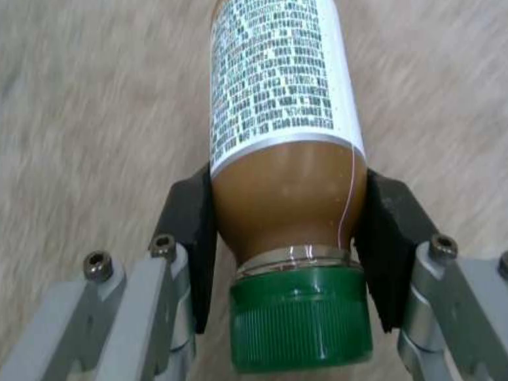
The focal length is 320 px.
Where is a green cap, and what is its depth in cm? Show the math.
Location: (300, 317)
Edges: (230, 320), (367, 309)
Size in the image = sqrt((367 - 230)^2 + (320 - 309)^2) = 137 px
Physical size: about 4.1 cm
Distance = focal length * physical size / size in the image = 320 * 4.1 / 137 = 9.6 cm
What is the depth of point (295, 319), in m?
0.087
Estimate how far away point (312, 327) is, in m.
0.087
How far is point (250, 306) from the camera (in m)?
0.094
